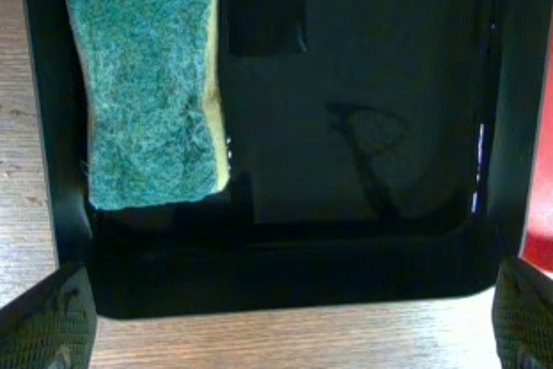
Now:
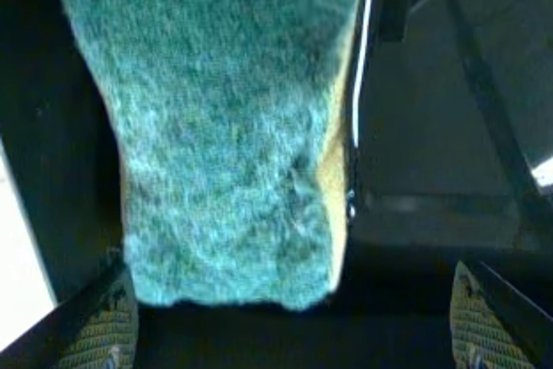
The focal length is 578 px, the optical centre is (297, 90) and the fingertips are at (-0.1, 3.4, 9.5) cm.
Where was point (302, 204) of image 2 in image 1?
[195, 124]
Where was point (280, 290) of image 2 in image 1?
[187, 189]
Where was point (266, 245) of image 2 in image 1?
[176, 153]
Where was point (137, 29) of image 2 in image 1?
[106, 14]
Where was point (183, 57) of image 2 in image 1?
[129, 27]
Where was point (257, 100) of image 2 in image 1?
[166, 54]
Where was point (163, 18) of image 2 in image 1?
[119, 7]
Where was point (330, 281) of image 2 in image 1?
[216, 179]
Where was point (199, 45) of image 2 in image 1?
[137, 20]
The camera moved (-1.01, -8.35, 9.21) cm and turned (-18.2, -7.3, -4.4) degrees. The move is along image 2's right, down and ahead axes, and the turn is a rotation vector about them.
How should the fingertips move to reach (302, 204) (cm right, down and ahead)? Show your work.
Same point in image 1: (195, 124)
Lens distortion: small
Corrected for the turn = (195, 124) rotated by (18.2, 7.3, 4.4) degrees = (273, -68)
Parallax in y = -68 - 204 = -272 px
Pixels from centre = -68 - 90 = -158 px
Depth = (focal length * move down - pixels from centre * move ahead) / parallax = (578 * (-8.35) - (-158) * 9.21) / (-272) = (-4826.3 - (-1455.18)) / (-272) = -3371.12 / (-272) = 12.4 cm
Right of the camera = (x - centre x) * depth / focal length = (302 - 297) * 12.4 / 578 = 0.1 cm
Down from the camera = (y - centre y) * depth / focal length = (204 - 90) * 12.4 / 578 = 2.4 cm
Offset = (right, down, depth) - fingertips = (0.1, 2.4, 12.4) - (-0.1, 3.4, 9.5) = (0.2, -1.0, 2.9) cm
Between the fingers? no
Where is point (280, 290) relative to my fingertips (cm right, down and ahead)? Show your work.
Same point in image 1: (187, 189)
Lens distortion: small
Corrected for the turn = (187, 189) rotated by (18.2, 7.3, 4.4) degrees = (262, -2)
Parallax in y = -2 - 290 = -292 px
Pixels from centre = -2 - 90 = -92 px
Depth = (focal length * move down - pixels from centre * move ahead) / parallax = (578 * (-8.35) - (-92) * 9.21) / (-292) = (-4826.3 - (-847.32)) / (-292) = -3978.98 / (-292) = 13.6 cm
Right of the camera = (x - centre x) * depth / focal length = (280 - 297) * 13.6 / 578 = -0.4 cm
Down from the camera = (y - centre y) * depth / focal length = (290 - 90) * 13.6 / 578 = 4.7 cm
Offset = (right, down, depth) - fingertips = (-0.4, 4.7, 13.6) - (-0.1, 3.4, 9.5) = (-0.3, 1.3, 4.1) cm
Between the fingers? no
